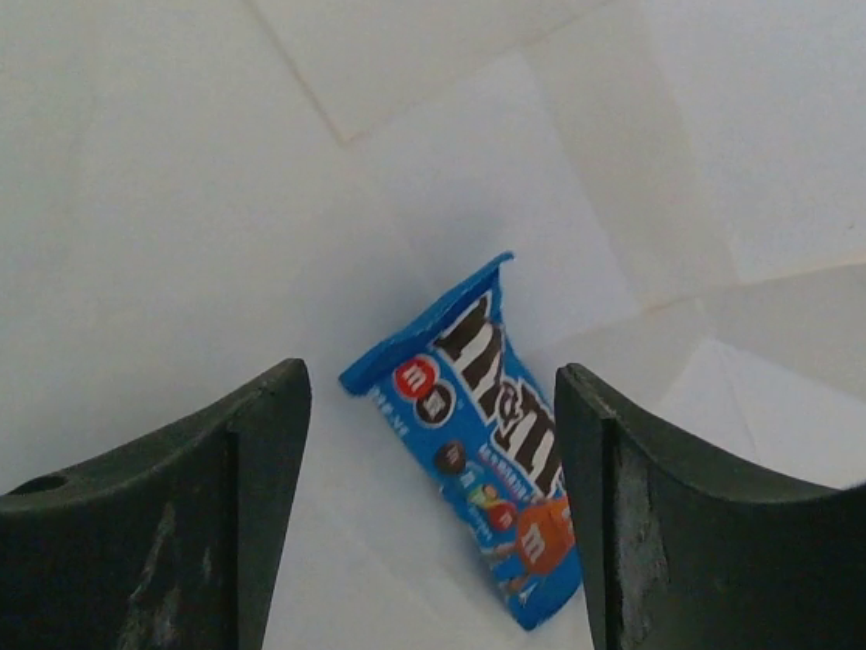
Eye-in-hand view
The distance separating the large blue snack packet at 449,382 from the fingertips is 3.5 centimetres.
